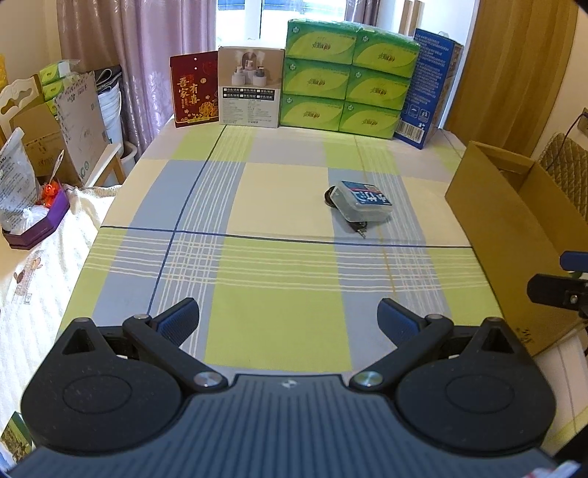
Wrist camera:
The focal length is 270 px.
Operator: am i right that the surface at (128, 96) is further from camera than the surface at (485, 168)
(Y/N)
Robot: Y.
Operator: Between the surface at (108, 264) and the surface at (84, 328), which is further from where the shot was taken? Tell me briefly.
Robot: The farther one is the surface at (108, 264).
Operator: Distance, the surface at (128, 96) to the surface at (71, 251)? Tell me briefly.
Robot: 1038mm
